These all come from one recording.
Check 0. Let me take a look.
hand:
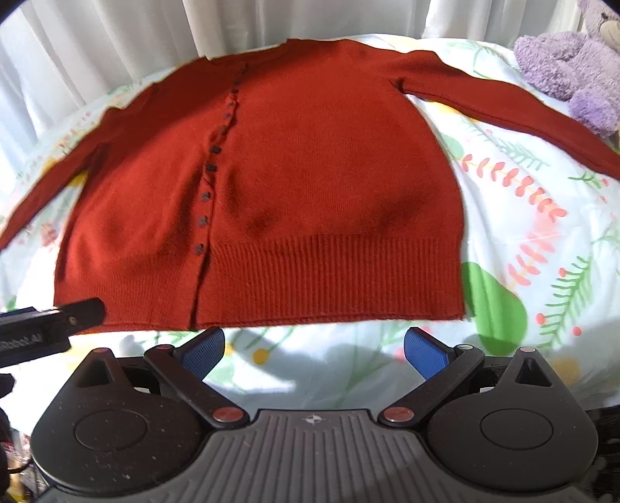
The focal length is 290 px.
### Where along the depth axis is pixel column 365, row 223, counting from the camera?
Around 0.256 meters.

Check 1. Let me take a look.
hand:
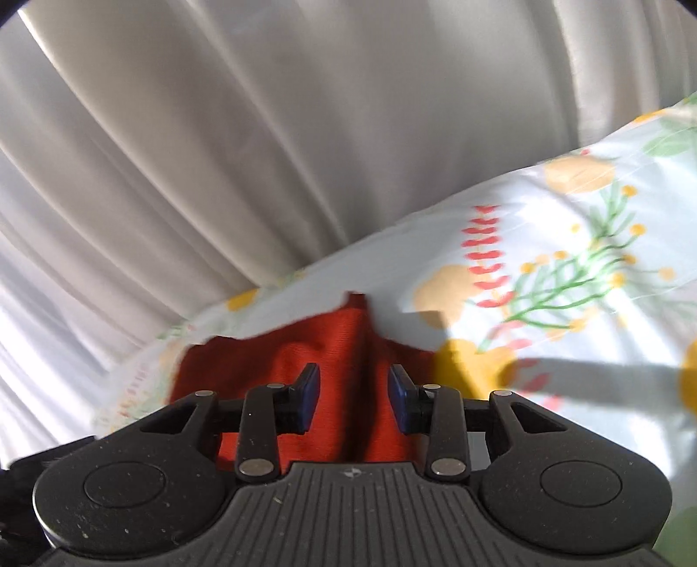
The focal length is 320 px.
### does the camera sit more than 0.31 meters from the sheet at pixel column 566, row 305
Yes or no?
no

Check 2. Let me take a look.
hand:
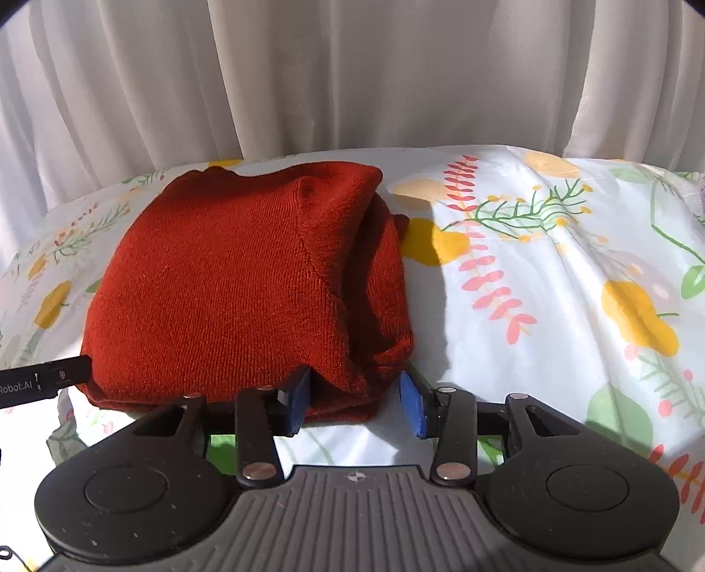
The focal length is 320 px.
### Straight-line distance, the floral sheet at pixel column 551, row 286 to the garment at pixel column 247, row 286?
Somewhere around 0.202 meters.

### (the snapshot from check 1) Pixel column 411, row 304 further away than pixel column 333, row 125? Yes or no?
no

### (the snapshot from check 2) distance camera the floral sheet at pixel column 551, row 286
Maybe 0.206 meters.

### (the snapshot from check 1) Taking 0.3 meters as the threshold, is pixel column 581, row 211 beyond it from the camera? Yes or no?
no

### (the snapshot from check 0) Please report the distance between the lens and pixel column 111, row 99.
The depth is 0.471 meters.

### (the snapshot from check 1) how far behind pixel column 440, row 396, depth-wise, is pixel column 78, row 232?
0.330 meters.

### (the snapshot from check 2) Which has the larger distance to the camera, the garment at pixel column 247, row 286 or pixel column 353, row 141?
Pixel column 353, row 141 is further.

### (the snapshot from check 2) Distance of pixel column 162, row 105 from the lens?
I'd say 0.389 meters.

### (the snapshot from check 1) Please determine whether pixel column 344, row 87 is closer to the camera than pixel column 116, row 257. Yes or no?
yes

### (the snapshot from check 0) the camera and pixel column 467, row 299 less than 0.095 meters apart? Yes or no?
no

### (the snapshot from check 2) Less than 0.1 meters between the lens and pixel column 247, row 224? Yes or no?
no

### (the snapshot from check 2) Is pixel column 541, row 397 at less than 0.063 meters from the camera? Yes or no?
no

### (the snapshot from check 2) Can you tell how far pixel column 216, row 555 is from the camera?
0.035 meters.

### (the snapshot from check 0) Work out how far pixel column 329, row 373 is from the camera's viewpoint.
0.203 meters or so.

